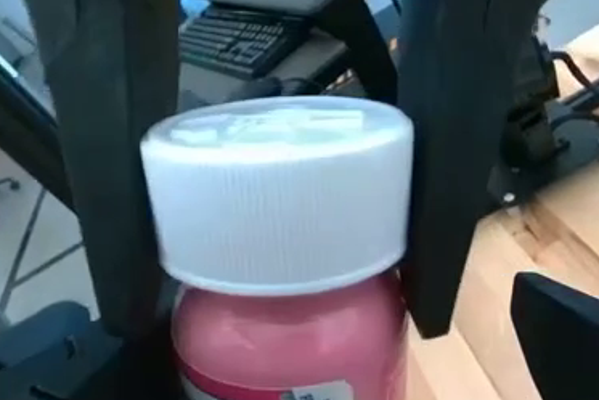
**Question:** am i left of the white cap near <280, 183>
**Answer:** No.

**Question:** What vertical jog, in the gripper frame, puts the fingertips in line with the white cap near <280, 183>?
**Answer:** Up: 0.036m.

